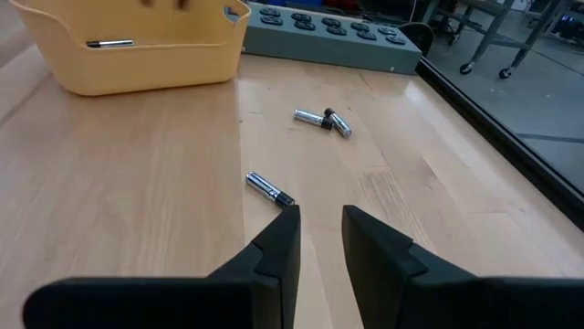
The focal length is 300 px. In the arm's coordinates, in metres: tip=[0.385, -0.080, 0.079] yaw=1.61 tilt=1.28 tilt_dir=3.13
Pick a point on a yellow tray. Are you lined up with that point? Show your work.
Yellow tray: pixel (137, 55)
Where the gripper would land if lowered straight down: (286, 323)
Error right in the picture: about -0.151 m
Error up in the picture: about 0.202 m
Picture right, in the arm's axes = (cos(yaw), sin(yaw)) = (cos(1.61), sin(1.61)) = (-0.039, 0.999)
Picture up, in the arm's axes = (-sin(yaw), cos(yaw)) = (-0.999, -0.039)
Move = error right * picture right + error up * picture up = -0.151 * (-0.039, 0.999) + 0.202 * (-0.999, -0.039) = (-0.196, -0.159) m
New position = tip + move = (0.385, -0.080) + (-0.196, -0.159) = (0.189, -0.239) m
Distance to move = sqrt((-0.196)^2 + (-0.159)^2) = 0.252 m
Lined up (within 0.02 m)? 0.252 >= 0.02, so no
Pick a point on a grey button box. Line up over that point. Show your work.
Grey button box: pixel (329, 37)
Where the gripper would land if lowered straight down: (286, 323)
Error right in the picture: about 0.048 m
Error up in the picture: about 0.376 m
Picture right, in the arm's axes = (cos(yaw), sin(yaw)) = (cos(1.61), sin(1.61)) = (-0.039, 0.999)
Picture up, in the arm's axes = (-sin(yaw), cos(yaw)) = (-0.999, -0.039)
Move = error right * picture right + error up * picture up = 0.048 * (-0.039, 0.999) + 0.376 * (-0.999, -0.039) = (-0.377, 0.033) m
New position = tip + move = (0.385, -0.080) + (-0.377, 0.033) = (0.008, -0.047) m
Distance to move = sqrt((-0.377)^2 + 0.033^2) = 0.378 m
Lined up already (within 0.02 m)? 0.378 >= 0.02, so no
